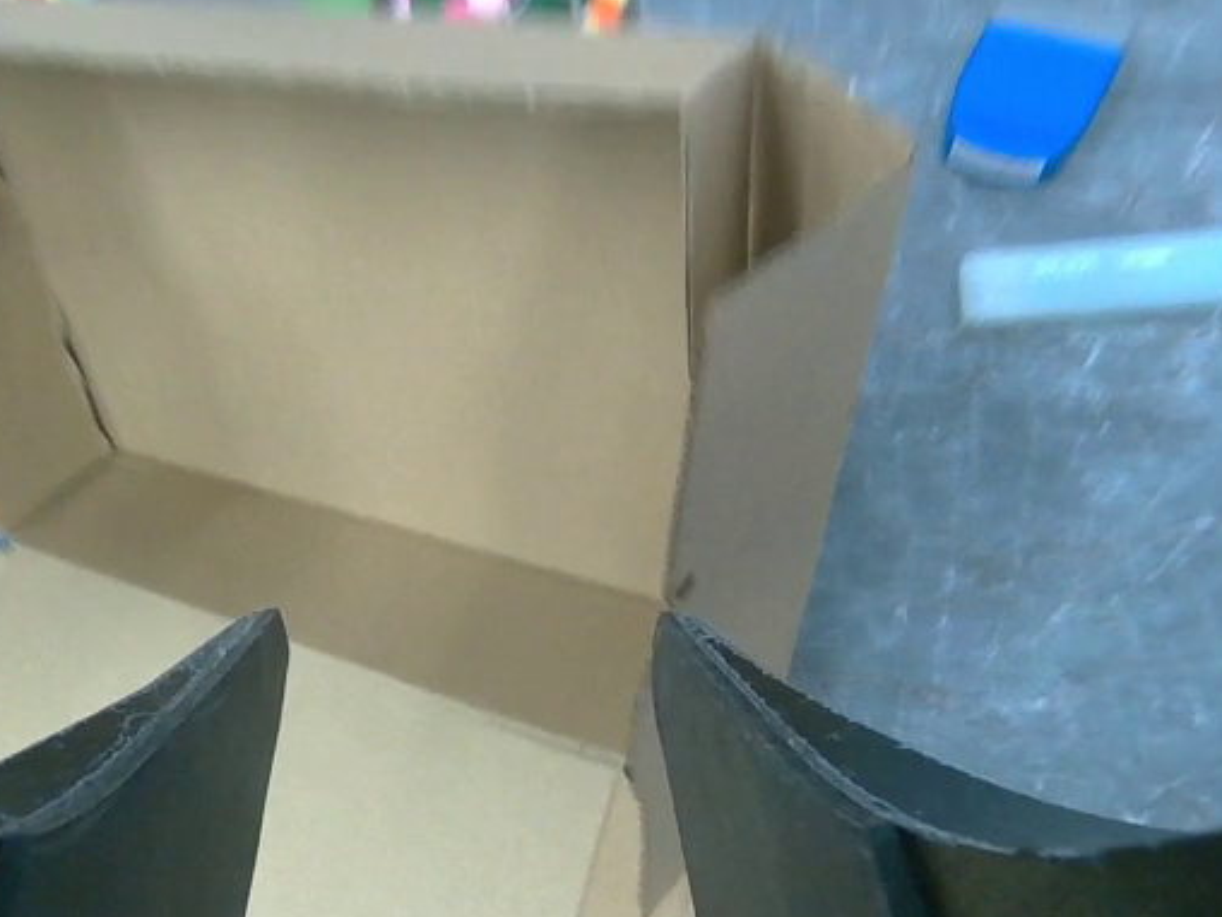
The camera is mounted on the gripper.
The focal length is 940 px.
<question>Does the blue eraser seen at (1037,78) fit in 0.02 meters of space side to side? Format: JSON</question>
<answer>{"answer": false}</answer>
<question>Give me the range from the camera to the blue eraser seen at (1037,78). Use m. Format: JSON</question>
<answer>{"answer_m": 0.302}</answer>
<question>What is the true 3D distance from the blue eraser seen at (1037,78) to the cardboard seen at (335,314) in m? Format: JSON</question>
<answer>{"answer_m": 0.240}</answer>
